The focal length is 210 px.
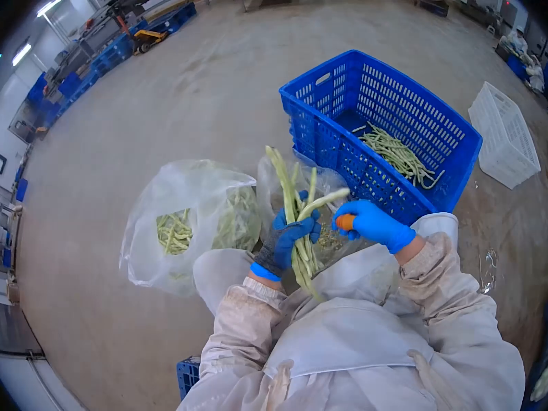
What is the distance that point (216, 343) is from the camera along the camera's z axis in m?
0.29

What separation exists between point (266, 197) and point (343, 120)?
69.0 centimetres

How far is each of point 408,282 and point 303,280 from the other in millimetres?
203

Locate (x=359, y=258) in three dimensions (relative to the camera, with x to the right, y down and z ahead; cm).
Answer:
(26.0, 16.0, 59.5)

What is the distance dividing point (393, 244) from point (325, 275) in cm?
37.0

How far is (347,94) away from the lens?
0.95 metres

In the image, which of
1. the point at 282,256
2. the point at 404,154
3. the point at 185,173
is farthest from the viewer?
the point at 404,154

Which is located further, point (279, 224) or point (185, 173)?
point (185, 173)

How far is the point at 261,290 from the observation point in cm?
35.2

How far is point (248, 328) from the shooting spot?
306mm

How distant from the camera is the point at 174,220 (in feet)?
2.49

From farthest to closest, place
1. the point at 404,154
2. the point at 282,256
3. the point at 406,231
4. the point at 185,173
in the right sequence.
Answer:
the point at 404,154, the point at 185,173, the point at 282,256, the point at 406,231

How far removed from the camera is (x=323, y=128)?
2.144 feet

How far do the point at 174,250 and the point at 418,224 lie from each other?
2.580ft

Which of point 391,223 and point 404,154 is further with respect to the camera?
point 404,154

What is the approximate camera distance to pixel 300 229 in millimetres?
363

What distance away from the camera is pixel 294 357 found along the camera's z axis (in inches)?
8.21

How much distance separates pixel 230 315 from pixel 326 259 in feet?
1.75

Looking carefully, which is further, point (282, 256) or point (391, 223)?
point (282, 256)

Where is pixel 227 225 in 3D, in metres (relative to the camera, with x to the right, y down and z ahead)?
(-0.149, 0.063, 0.666)

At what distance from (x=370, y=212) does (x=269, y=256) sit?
190 millimetres

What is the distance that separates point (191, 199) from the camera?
634mm

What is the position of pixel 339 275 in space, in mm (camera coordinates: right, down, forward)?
(206, 218, 615)
